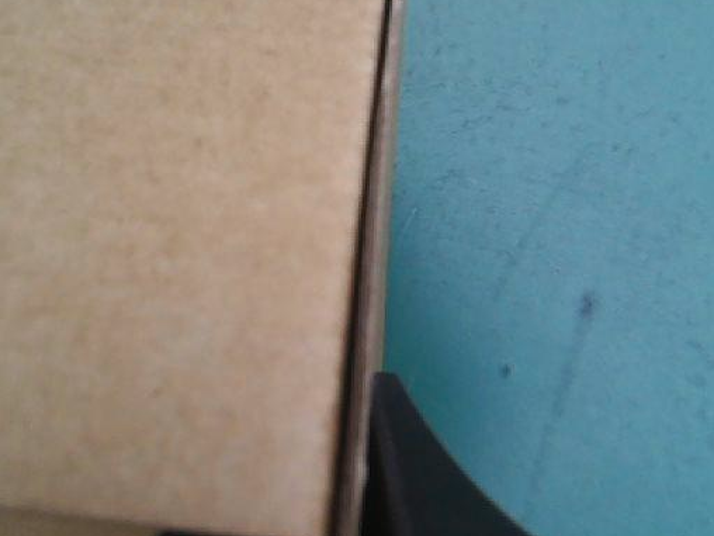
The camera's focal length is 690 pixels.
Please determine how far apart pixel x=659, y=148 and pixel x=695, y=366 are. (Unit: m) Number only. 0.076
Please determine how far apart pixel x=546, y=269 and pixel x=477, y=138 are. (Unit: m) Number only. 0.053
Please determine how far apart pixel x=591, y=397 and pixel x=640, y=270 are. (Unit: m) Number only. 0.047
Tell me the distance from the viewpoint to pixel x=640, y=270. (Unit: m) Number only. 0.247
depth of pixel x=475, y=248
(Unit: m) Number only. 0.253
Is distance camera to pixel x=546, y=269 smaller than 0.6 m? Yep
